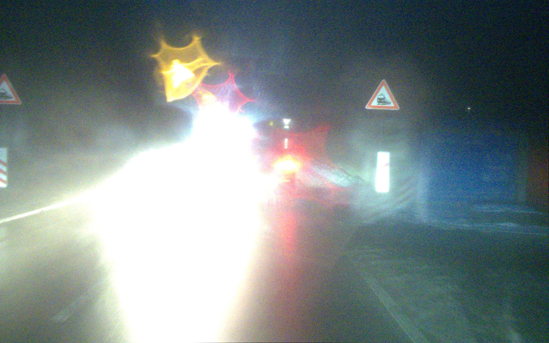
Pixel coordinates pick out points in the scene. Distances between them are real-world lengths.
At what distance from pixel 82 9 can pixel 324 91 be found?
6403 mm

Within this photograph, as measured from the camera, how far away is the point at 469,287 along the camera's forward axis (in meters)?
11.3

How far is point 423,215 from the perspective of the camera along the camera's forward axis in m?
24.4

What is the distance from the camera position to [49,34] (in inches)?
959

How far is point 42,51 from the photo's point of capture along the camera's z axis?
80.0 ft

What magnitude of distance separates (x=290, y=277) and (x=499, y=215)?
9.16 m

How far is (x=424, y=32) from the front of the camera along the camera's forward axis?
79.0 ft

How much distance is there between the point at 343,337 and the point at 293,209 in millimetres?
16529

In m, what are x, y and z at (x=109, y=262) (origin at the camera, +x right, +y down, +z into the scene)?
(-2.14, 1.23, 12.85)

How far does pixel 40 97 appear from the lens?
2454 centimetres

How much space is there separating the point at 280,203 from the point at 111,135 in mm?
36942

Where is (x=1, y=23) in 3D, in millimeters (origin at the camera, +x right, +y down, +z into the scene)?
(-6677, -3538, 24074)

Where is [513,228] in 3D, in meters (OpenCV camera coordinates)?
(4.93, 1.22, 20.08)

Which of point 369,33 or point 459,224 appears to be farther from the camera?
point 369,33

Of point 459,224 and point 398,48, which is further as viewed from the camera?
point 398,48

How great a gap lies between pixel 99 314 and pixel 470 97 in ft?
54.1

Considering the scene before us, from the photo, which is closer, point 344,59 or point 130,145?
point 344,59

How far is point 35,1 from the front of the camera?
24.2 metres

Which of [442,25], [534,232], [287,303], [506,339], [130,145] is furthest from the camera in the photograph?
[130,145]

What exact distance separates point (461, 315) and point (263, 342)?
2255 millimetres

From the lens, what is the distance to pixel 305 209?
2438 cm

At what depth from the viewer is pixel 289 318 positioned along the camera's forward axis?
9097mm

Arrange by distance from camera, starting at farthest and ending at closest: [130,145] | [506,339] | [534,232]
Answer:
1. [130,145]
2. [534,232]
3. [506,339]
